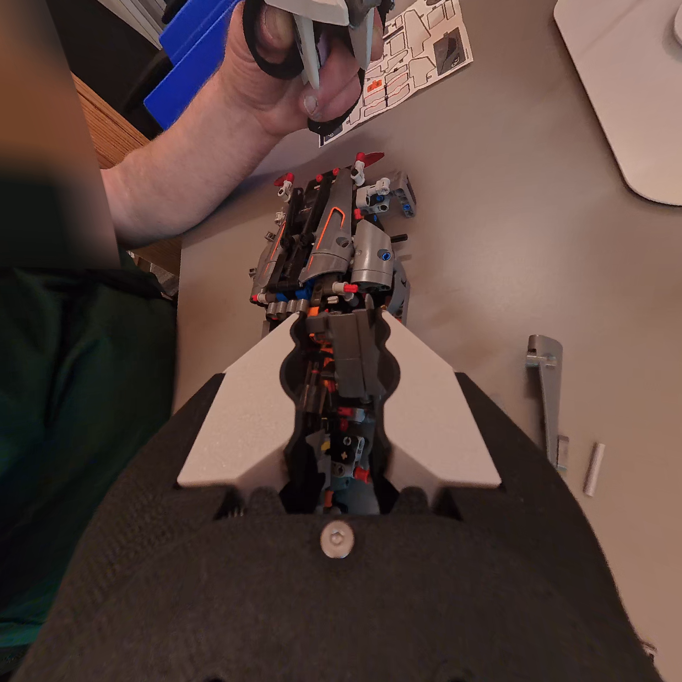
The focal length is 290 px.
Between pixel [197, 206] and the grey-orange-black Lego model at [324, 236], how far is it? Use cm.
Around 27.2 centimeters, point to point.
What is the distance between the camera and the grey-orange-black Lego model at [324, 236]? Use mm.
Close to 177 millimeters.
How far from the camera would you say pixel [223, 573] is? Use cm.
About 4.5 centimeters.
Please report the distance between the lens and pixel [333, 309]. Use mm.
170 millimeters or so.
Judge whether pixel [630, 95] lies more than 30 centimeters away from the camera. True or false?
False.
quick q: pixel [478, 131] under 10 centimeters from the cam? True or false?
False.
